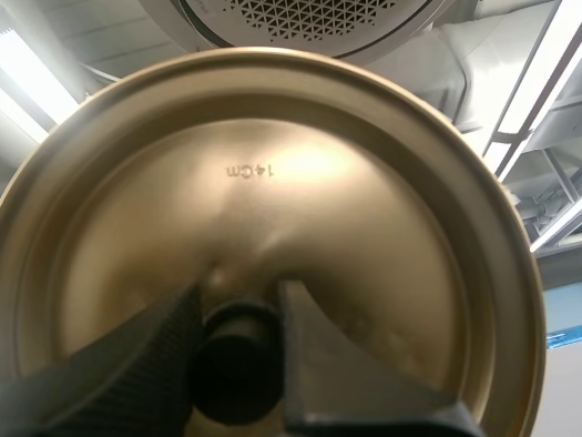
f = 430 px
Is the distance from the camera to point (116, 3) greater than the distance to point (560, 22)?
Yep

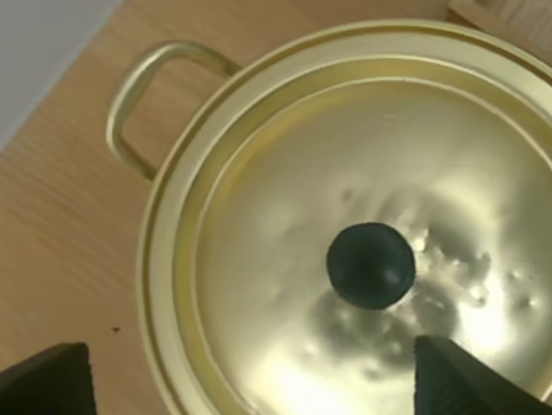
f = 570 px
Is the distance from the camera to point (53, 392) greater than the distance to point (50, 18)?
Nope

